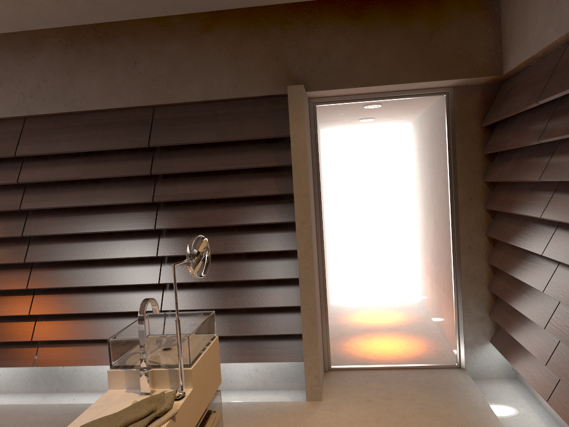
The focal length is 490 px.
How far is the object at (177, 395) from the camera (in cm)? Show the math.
Opposite edges: (162, 391), (184, 397)
Physical size ≈ 8.5 cm
Size in pixels = √((184 - 162)² + (397 - 391)²) = 23 px
Distance = focal length · physical size / size in pixels = 490 · 8.5 / 23 = 181.1 cm
